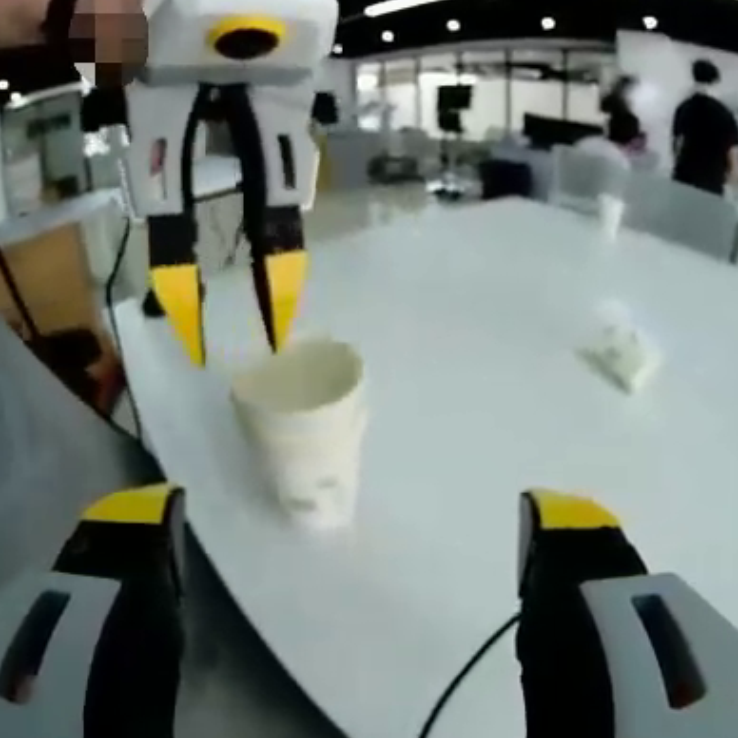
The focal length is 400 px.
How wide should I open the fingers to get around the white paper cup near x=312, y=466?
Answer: 6.0 centimetres
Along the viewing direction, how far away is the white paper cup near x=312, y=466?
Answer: 20.1 centimetres
